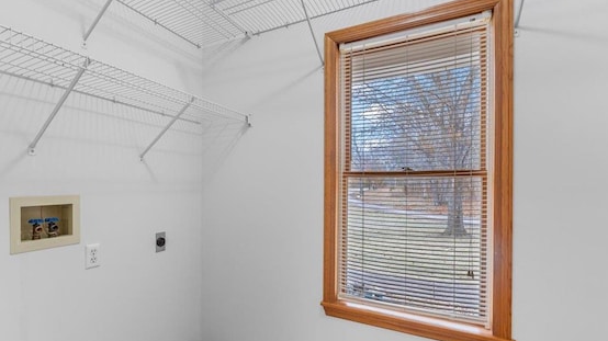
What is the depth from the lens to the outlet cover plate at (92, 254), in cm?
149.5
